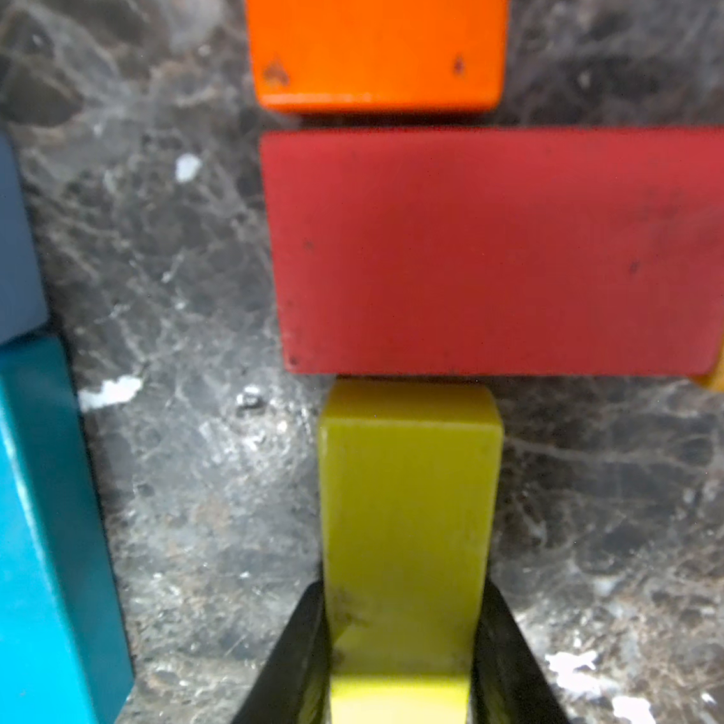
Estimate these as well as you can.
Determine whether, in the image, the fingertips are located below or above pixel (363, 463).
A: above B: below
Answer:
B
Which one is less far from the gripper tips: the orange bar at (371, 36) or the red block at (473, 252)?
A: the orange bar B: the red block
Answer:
B
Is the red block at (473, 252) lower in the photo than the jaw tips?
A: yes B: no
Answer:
B
